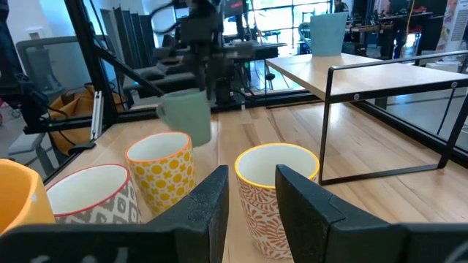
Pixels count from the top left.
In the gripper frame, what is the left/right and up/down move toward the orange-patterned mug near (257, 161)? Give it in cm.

right by 2 centimeters and down by 7 centimeters

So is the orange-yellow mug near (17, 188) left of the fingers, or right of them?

left

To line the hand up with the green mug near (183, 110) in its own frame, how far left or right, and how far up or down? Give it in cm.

left by 10 centimeters and down by 5 centimeters

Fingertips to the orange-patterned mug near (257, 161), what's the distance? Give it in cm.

17 centimeters

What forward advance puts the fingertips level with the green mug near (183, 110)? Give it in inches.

12 inches

